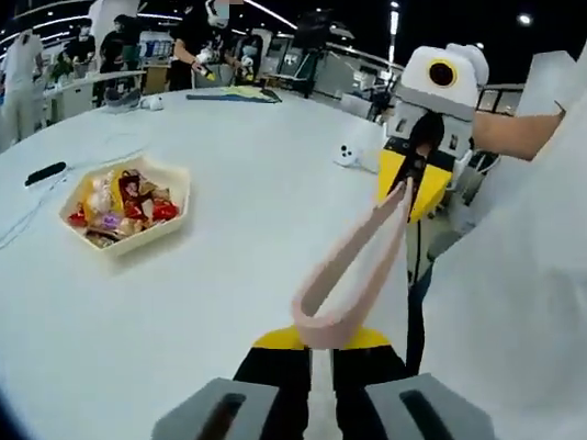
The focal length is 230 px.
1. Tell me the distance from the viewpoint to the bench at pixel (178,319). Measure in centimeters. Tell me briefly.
The bench at pixel (178,319) is at a depth of 18.4 centimeters.
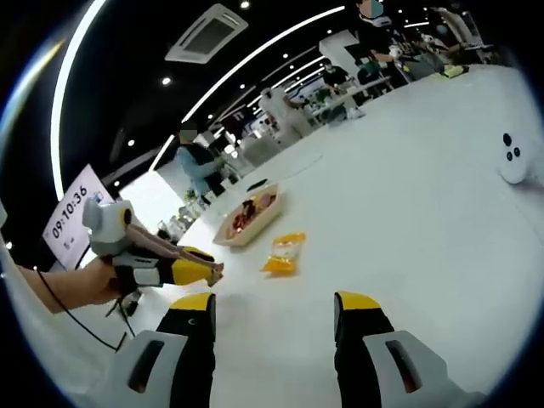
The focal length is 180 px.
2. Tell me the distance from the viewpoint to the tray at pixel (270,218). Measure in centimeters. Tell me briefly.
The tray at pixel (270,218) is at a depth of 36.7 centimeters.
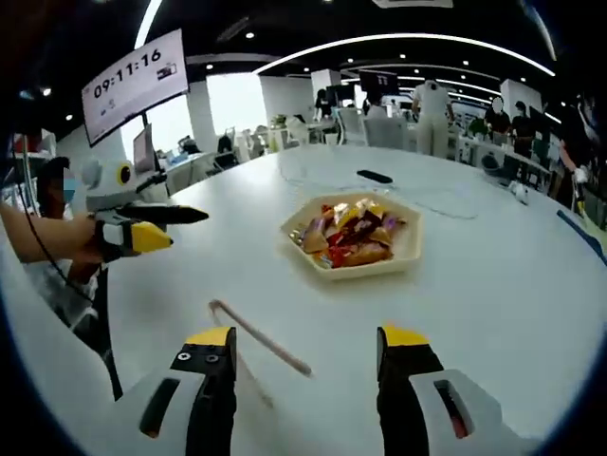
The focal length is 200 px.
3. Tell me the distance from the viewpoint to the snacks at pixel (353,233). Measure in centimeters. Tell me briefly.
The snacks at pixel (353,233) is at a depth of 27.4 centimeters.
